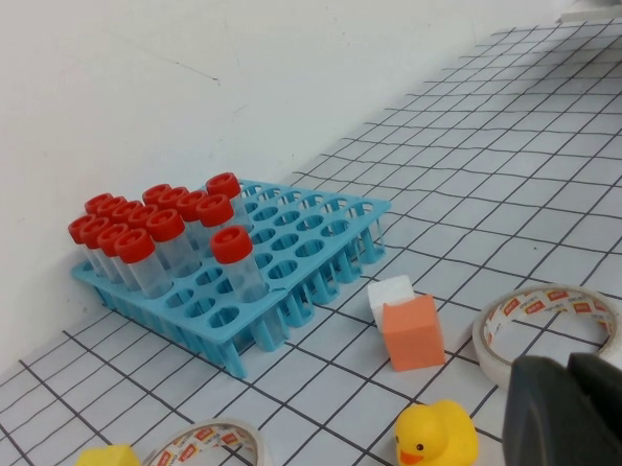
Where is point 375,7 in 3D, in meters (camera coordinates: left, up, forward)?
(-0.087, 0.304, 0.865)

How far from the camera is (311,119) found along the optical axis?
0.819m

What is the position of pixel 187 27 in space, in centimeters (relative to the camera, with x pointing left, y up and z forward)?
(13.0, 21.7, 67.7)

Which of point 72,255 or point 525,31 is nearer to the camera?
point 72,255

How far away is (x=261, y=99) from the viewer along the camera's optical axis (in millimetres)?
759

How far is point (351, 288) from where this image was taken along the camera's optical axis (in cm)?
53.8

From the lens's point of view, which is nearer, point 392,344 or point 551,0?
point 392,344

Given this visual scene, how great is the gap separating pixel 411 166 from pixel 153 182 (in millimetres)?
282

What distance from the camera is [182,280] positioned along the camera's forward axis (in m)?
0.541

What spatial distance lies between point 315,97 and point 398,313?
17.74 inches

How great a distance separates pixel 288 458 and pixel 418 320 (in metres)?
0.121

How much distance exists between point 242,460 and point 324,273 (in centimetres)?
17.3

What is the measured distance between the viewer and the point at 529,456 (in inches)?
3.94

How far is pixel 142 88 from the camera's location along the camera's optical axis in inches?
25.77

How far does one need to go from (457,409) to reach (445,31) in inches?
29.67

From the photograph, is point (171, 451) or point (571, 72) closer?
point (171, 451)

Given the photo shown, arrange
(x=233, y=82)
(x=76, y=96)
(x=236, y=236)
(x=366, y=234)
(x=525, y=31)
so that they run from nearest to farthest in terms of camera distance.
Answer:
1. (x=236, y=236)
2. (x=366, y=234)
3. (x=76, y=96)
4. (x=233, y=82)
5. (x=525, y=31)

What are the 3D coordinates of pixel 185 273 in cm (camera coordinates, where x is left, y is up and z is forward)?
(10.8, -3.5, 54.7)

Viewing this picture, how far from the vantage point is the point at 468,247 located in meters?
0.535

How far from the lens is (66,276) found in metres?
0.635

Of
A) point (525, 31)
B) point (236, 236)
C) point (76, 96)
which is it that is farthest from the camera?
point (525, 31)

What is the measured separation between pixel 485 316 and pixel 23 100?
442 mm

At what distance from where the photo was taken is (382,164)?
741 mm
